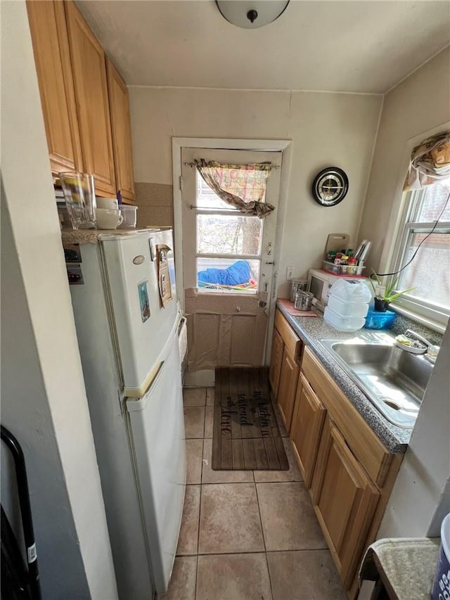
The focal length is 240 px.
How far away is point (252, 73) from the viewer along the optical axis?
1551 millimetres

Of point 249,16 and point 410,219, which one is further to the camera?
point 410,219

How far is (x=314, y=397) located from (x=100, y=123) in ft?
6.43

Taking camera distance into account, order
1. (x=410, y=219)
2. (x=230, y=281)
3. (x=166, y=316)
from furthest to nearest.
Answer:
1. (x=230, y=281)
2. (x=410, y=219)
3. (x=166, y=316)

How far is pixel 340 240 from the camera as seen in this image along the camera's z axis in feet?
6.72

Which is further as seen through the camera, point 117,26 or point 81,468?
point 117,26

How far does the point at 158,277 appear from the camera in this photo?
911mm

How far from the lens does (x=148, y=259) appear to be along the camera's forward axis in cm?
81

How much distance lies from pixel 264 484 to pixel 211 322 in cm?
126

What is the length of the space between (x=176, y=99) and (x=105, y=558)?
8.27 ft

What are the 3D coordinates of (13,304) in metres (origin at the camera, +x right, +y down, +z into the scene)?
(-0.41, 0.01, 0.47)

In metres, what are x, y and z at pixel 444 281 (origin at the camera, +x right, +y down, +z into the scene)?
(1.24, -0.10, 1.35)

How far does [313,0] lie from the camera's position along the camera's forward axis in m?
1.03

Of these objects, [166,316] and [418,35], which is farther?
[418,35]

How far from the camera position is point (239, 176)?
6.21 feet

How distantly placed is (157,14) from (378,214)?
1756 millimetres

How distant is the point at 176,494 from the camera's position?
1168 millimetres

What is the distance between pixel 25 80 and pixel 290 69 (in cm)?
165

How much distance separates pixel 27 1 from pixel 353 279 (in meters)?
2.00

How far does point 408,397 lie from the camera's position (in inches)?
47.7

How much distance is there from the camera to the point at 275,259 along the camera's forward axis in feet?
6.89

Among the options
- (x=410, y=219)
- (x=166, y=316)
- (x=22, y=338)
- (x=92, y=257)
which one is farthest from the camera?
(x=410, y=219)

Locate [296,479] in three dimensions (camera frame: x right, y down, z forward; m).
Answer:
(0.47, 1.17, 1.57)
